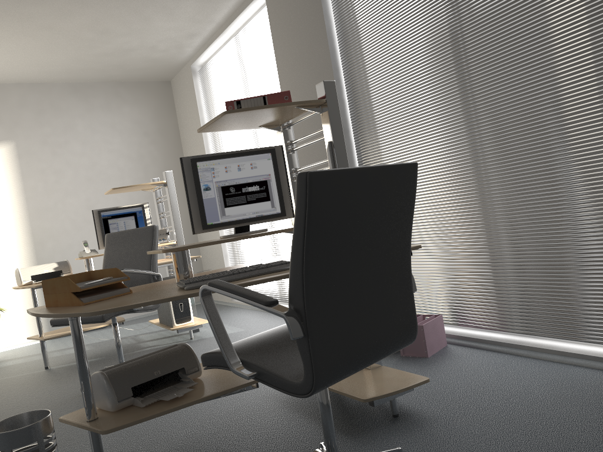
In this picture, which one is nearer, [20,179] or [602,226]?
[602,226]

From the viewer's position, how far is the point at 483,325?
311cm

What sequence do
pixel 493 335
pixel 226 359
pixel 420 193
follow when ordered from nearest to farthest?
pixel 226 359 < pixel 493 335 < pixel 420 193

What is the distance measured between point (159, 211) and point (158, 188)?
0.79 feet

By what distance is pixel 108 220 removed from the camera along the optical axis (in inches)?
193

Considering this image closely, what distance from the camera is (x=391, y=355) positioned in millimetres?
3193

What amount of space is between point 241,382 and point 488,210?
5.50ft

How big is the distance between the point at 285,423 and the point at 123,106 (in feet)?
17.5

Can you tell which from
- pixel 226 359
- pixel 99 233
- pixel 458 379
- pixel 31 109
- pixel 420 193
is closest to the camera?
pixel 226 359

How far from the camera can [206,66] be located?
6.06m

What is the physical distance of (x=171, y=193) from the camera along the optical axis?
195 inches

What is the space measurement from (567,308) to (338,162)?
53.9 inches

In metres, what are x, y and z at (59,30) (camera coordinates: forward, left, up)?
(4.81, 2.23, 1.80)

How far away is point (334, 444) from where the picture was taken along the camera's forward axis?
5.54 feet

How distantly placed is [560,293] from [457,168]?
2.96ft

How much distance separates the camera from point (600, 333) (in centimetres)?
250

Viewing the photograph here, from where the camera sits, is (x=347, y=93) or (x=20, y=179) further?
(x=20, y=179)

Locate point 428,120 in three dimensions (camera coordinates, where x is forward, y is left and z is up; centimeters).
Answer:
(324, -79, 66)

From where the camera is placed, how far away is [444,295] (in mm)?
3349

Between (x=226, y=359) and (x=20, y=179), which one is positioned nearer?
(x=226, y=359)

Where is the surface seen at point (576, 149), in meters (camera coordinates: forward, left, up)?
(2.46, -1.30, 0.36)

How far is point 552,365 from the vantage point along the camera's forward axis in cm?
258

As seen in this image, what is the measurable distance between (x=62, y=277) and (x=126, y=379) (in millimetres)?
544
